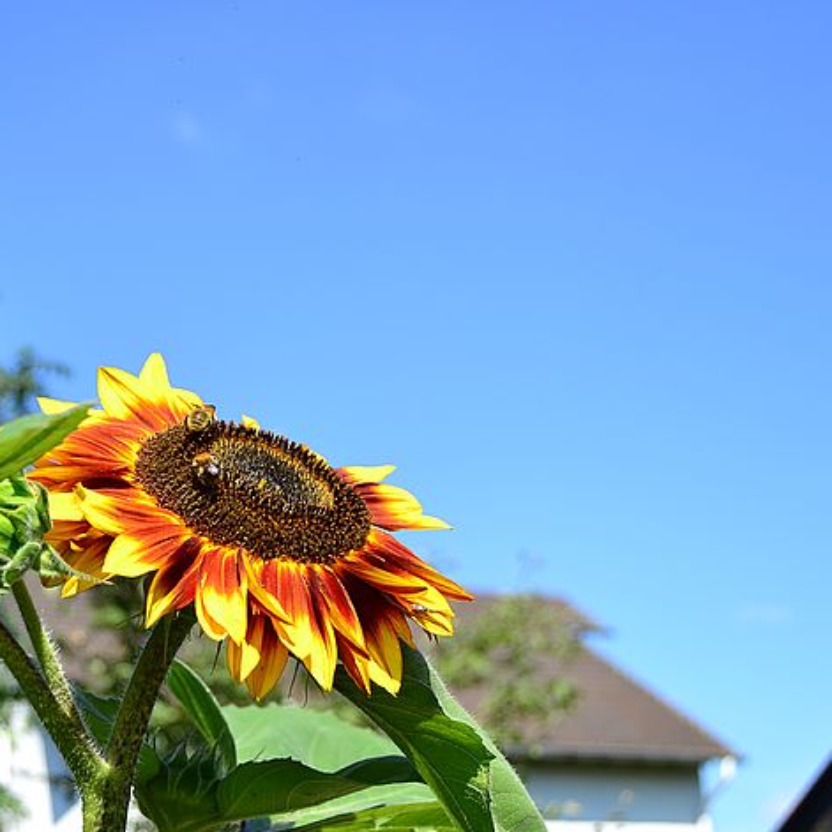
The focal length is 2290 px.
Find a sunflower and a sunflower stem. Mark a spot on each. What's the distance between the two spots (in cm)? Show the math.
Sunflower: pixel (242, 534), depth ≈ 72.1 cm
Sunflower stem: pixel (124, 769), depth ≈ 69.6 cm
Gap in the image plane ≈ 8.0 cm
Depth gap = 72.1 − 69.6 = 2.5 cm
Total distance = √(gap in the image plane² + depth gap²) = √(8.0² + 2.5²) = 8.4 cm
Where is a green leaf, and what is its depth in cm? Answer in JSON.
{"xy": [269, 769], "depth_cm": 75.5}
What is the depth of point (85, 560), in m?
0.724
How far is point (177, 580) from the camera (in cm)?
70.7
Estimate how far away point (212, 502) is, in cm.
73.0
